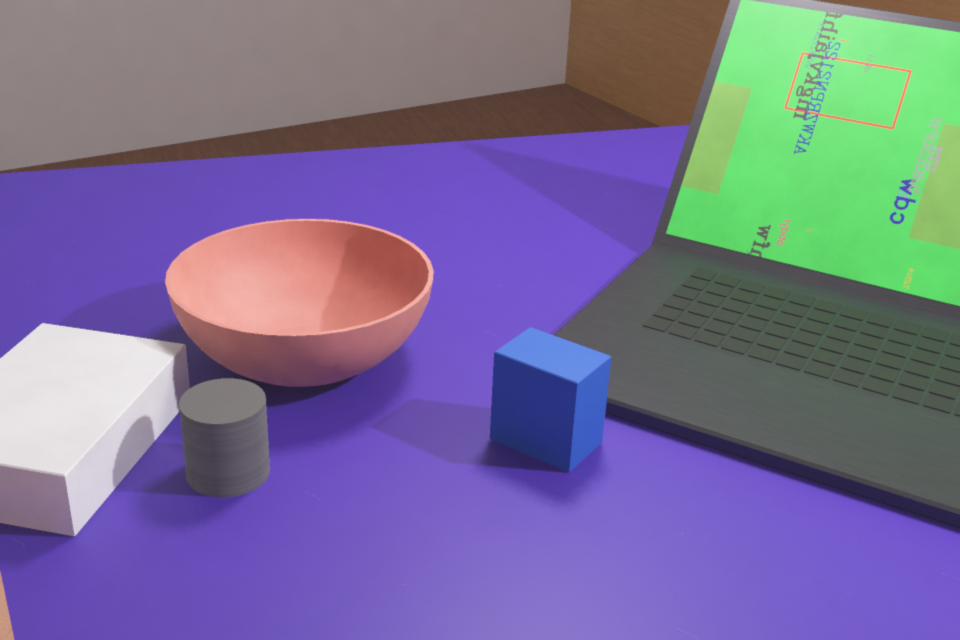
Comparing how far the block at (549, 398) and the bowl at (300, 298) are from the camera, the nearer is the block.
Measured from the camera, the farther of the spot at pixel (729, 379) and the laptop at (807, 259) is the laptop at (807, 259).
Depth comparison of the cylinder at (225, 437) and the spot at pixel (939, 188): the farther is the spot at pixel (939, 188).
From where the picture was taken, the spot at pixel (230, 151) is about 342.6 cm away.
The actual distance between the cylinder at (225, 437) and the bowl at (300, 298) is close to 21.5 cm.
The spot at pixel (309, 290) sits 81.9 cm from the camera.
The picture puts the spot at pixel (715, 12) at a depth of 345.9 cm.
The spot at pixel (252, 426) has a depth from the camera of 62.3 cm.
